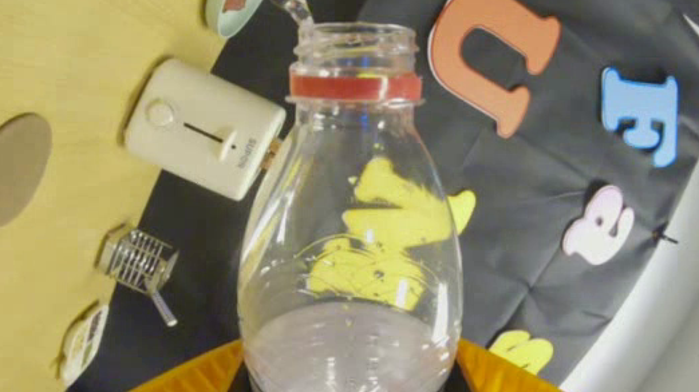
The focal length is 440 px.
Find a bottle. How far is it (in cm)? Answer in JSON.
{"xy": [350, 256], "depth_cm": 9.2}
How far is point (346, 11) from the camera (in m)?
0.807
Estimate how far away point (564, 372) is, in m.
1.227
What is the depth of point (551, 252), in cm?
107.7
